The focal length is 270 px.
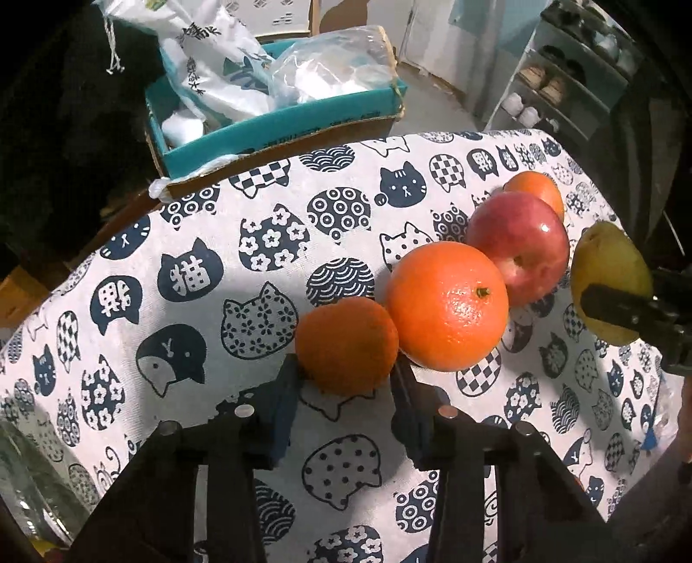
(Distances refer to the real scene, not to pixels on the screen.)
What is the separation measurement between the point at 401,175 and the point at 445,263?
0.098 metres

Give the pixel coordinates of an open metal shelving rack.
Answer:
(562, 87)

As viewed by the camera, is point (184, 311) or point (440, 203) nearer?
point (184, 311)

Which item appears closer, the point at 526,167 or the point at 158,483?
the point at 158,483

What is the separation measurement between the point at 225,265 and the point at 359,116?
0.963 ft

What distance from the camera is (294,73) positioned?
260 millimetres

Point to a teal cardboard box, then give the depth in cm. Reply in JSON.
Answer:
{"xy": [277, 129], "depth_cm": 25.1}

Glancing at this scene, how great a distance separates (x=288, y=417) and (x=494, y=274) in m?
0.109

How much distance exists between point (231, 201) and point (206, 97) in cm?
23.3

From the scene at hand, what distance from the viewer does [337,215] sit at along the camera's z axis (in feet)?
0.516

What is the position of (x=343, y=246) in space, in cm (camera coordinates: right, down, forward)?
(0.0, -2.7, 15.6)

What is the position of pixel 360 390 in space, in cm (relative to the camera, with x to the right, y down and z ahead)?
(0.7, 4.1, 10.5)

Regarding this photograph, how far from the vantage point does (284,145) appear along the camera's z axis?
0.273m

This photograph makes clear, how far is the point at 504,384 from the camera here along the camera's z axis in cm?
14.6

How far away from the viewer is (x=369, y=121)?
32.4 centimetres

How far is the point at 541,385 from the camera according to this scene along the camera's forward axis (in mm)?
148

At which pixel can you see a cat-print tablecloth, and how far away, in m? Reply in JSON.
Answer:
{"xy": [268, 277], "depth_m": 0.139}

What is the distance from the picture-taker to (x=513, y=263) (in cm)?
12.8

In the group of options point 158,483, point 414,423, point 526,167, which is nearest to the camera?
point 158,483

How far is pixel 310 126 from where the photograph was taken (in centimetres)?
27.5
